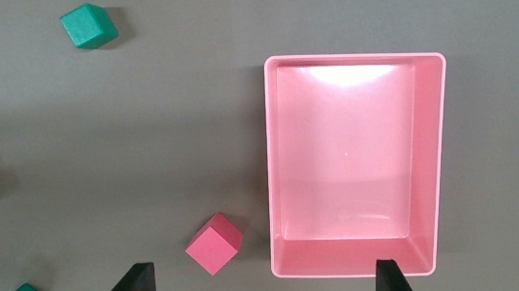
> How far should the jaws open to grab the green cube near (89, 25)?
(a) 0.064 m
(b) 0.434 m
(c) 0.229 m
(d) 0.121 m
(a)
